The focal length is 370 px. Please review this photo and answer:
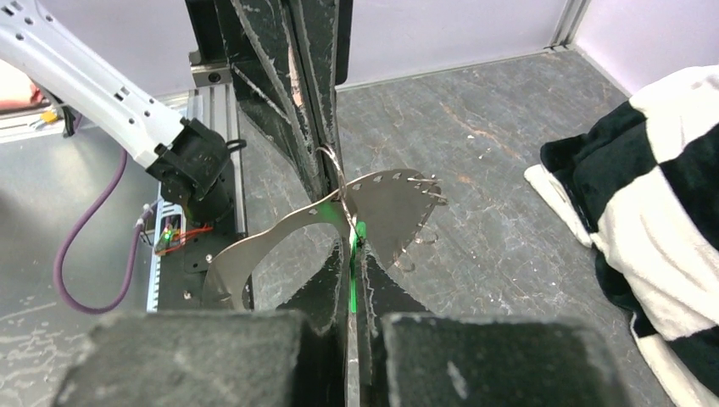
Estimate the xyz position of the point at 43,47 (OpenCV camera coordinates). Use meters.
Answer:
(-0.299, -0.149, 0.346)

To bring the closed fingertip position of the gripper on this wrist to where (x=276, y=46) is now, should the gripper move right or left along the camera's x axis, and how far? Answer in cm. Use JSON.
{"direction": "left", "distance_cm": 2.8}

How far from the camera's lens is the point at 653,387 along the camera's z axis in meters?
0.385

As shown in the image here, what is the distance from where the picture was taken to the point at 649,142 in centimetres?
41.0

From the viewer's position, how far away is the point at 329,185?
0.145 meters

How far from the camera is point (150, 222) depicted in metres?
0.533

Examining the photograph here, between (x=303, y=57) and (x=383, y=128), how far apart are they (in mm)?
508

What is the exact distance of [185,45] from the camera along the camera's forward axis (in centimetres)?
65.2

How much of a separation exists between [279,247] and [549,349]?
19.30 inches

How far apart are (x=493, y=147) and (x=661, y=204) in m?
0.264

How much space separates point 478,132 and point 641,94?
22.3 centimetres

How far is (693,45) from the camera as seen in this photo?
0.575m

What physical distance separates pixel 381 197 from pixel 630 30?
0.781 metres

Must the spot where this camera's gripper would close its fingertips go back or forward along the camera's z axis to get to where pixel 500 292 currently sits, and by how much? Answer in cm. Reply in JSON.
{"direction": "forward", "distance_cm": 30.4}

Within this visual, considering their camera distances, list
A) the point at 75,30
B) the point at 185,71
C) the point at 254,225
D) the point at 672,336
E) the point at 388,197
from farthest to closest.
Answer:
the point at 185,71 > the point at 75,30 > the point at 254,225 > the point at 672,336 > the point at 388,197

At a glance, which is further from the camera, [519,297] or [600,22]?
[600,22]

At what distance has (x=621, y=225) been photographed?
409mm

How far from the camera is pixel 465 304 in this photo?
1.463 ft

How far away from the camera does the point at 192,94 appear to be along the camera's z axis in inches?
27.98

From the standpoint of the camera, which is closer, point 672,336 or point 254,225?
point 672,336

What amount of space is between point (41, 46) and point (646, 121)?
0.661 meters

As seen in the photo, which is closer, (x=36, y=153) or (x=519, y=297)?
(x=519, y=297)

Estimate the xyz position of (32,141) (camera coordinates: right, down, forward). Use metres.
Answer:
(-0.574, -0.112, 0.641)

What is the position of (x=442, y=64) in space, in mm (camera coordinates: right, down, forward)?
(188, -311, 813)

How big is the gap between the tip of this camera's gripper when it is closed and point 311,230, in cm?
37.4

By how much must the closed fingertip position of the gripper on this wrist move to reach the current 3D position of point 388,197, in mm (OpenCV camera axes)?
(15, -20, 4)

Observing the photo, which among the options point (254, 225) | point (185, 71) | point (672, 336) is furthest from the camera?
point (185, 71)
